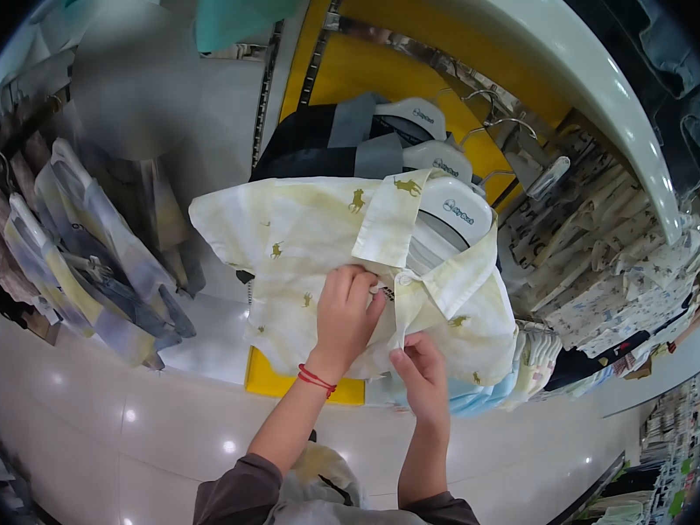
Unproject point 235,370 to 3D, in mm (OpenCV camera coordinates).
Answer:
(-455, 422, 938)

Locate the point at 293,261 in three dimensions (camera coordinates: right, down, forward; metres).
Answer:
(-0.066, -0.001, 0.314)

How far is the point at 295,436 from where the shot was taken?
0.283 meters

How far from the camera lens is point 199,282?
2.491ft

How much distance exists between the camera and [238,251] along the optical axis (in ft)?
0.998

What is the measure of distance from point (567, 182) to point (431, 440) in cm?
55.1

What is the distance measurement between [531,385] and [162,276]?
1.049m

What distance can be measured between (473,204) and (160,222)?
1.669 ft

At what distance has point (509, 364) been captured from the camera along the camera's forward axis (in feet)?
1.005

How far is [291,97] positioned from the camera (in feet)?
1.364

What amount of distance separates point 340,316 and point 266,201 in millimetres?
143

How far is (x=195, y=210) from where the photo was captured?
0.266m

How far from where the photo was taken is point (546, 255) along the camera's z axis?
0.482m

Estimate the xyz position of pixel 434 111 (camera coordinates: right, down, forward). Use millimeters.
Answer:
(120, -217, 329)

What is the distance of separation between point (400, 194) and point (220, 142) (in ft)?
1.474

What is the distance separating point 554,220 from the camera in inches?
19.00

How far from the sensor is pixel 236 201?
25.1 centimetres

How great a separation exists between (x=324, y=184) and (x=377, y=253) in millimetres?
81
